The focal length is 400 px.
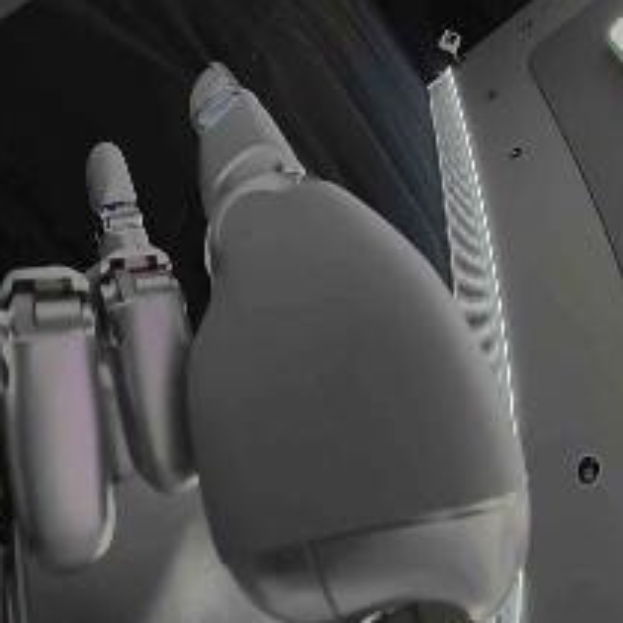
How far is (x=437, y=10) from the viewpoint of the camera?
258.1 centimetres

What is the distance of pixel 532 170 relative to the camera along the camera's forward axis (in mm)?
1855

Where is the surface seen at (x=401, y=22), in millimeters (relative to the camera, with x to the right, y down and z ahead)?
(751, -1682, 2660)

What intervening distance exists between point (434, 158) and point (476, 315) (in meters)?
1.013

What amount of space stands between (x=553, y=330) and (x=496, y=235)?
542 mm

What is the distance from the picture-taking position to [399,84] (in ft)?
7.561

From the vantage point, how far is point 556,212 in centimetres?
165.4

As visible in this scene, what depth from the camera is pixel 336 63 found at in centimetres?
161.6

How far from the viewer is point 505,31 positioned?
250.1 centimetres

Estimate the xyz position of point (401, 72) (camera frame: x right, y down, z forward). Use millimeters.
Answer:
(647, -1235, 2454)

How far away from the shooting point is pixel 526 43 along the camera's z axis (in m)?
2.279

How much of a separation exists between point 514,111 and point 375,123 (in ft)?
3.309

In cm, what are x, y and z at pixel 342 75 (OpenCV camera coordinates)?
(16.2, -81.5, 162.9)

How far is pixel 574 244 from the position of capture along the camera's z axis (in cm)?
152.2

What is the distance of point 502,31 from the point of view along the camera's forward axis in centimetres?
254.7

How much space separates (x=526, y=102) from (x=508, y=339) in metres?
1.237
